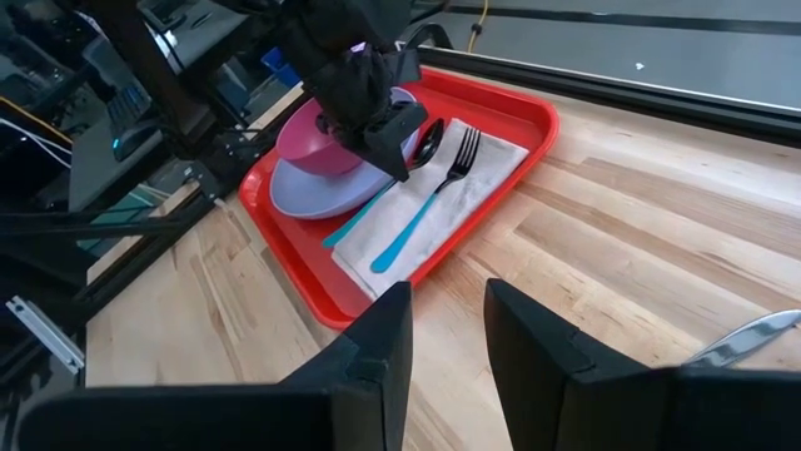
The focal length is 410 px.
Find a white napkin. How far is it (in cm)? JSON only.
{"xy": [368, 238], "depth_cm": 47.3}
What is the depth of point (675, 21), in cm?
174.6
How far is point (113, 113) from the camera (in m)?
1.144
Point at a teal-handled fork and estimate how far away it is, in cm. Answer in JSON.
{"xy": [468, 148], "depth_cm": 48.7}
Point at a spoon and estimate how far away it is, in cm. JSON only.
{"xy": [432, 137], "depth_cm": 52.6}
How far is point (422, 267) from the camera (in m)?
0.407
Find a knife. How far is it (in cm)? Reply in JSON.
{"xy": [744, 342], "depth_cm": 27.2}
